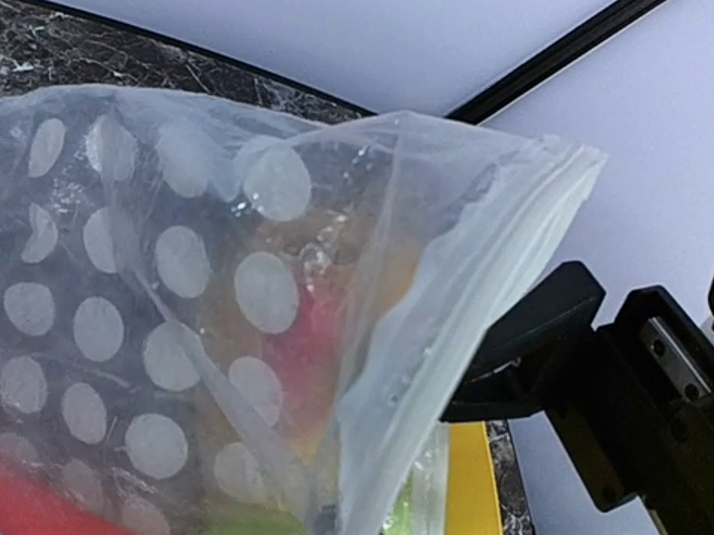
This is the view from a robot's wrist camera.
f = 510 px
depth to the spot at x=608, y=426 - 16.4 cm
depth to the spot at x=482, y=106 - 78.9 cm
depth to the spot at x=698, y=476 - 11.9 cm
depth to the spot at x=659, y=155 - 60.9 cm
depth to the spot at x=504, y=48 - 69.3 cm
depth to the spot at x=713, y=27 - 54.8 cm
